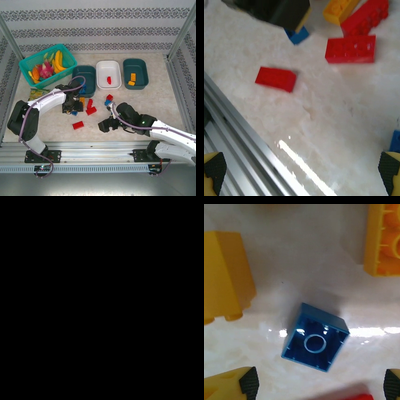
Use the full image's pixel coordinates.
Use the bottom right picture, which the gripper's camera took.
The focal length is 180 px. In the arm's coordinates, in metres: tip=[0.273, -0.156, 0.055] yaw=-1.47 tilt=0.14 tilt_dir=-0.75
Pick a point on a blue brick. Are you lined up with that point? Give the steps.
Blue brick: pixel (314, 343)
Going straight down, the gripper lands at: (317, 354)
Offset right in the picture ~ -0.001 m
Offset up in the picture ~ 0.006 m
Picture right, in the arm's axes = (cos(yaw), sin(yaw)) = (cos(-1.47), sin(-1.47)) = (0.101, -0.995)
Picture up, in the arm's axes = (-sin(yaw), cos(yaw)) = (0.995, 0.101)
Move = offset right * picture right + offset up * picture up = -0.001 * (0.101, -0.995) + 0.006 * (0.995, 0.101) = (0.006, 0.002) m
Target = tip + move = (0.273, -0.156) + (0.006, 0.002) = (0.279, -0.154) m
Distance to move = sqrt(0.006**2 + 0.002**2) = 0.006 m
Lined up (within 0.02 m)? 0.006 < 0.02, so yes
